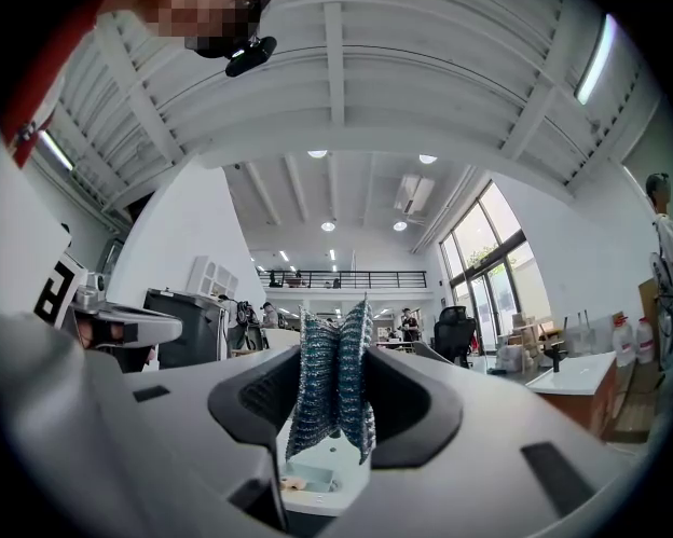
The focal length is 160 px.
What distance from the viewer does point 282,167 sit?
5.010 metres

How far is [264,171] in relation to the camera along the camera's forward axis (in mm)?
5089

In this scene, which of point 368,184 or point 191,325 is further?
point 368,184

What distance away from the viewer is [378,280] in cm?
639.0

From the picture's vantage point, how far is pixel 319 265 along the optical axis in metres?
7.252

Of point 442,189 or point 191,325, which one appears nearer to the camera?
point 191,325

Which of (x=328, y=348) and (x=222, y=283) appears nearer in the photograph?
(x=328, y=348)

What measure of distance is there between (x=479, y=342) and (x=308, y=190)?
7.750 metres

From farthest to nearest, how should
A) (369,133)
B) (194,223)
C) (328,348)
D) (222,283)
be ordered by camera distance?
1. (222,283)
2. (194,223)
3. (369,133)
4. (328,348)

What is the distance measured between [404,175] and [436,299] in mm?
4573

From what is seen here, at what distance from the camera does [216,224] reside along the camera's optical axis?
256.7 centimetres

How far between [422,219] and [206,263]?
6464 millimetres

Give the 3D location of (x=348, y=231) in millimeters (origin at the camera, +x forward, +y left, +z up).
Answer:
(7095, -547, 1672)

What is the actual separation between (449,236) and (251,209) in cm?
808.5

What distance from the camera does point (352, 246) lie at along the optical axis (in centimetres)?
691.7

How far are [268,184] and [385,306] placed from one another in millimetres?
6775

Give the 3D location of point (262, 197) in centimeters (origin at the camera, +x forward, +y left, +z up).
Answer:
(580.4, 289.9, 279.5)

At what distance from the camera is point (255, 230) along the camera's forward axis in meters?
7.312

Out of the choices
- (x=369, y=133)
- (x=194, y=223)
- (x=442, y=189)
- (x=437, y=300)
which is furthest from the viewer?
(x=437, y=300)

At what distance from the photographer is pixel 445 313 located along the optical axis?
4.473 ft

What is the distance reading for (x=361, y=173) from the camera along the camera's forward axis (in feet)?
16.337

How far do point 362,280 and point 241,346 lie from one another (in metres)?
5.189

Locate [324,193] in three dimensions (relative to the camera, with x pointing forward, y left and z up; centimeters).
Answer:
(600.9, 48.5, 294.0)
